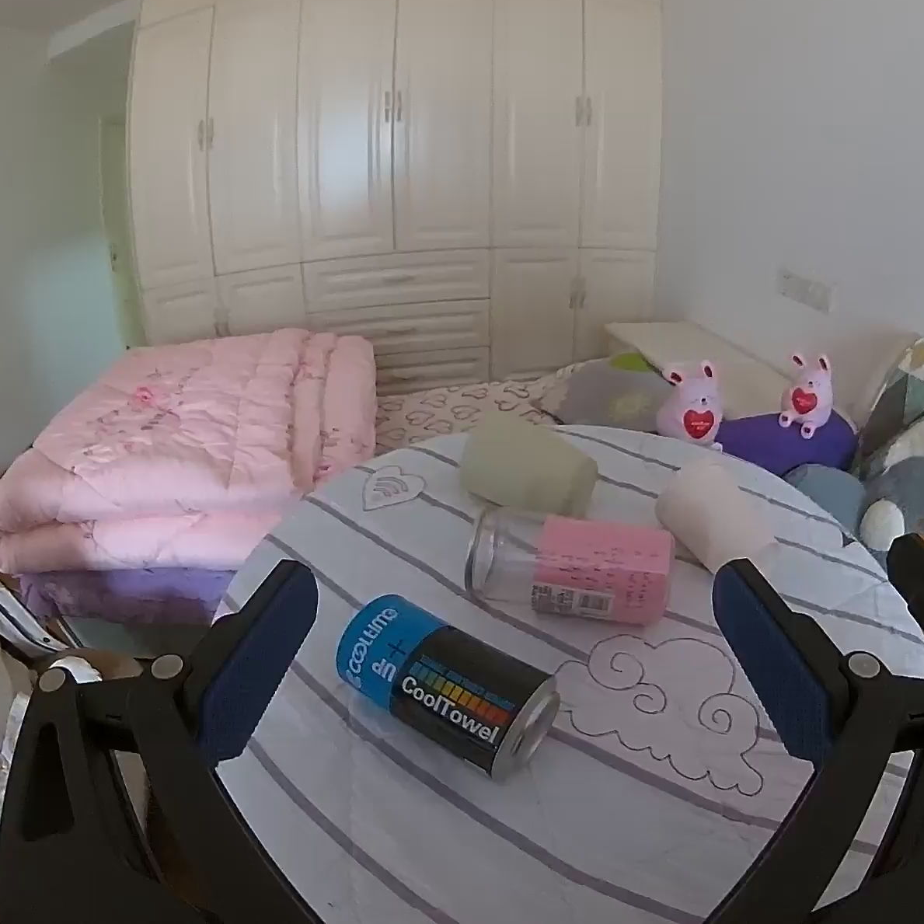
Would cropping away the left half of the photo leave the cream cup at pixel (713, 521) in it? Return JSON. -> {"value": "yes"}
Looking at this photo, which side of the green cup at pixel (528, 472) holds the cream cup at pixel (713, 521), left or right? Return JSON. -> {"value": "right"}
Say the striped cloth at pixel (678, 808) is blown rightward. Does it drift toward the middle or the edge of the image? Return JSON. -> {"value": "the edge"}
